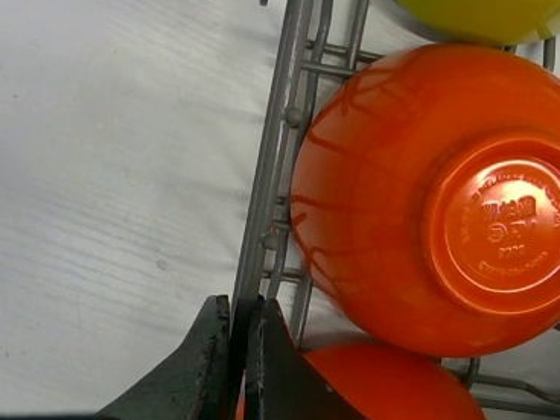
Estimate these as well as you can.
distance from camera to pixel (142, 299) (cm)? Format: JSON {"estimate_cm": 22.2}
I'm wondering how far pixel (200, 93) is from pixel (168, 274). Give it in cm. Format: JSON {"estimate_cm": 6.7}
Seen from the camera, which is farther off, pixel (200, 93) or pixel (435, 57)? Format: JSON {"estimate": "pixel (200, 93)"}
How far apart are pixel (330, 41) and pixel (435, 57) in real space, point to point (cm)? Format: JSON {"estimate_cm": 4.5}
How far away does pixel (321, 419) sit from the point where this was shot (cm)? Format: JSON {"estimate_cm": 7.5}
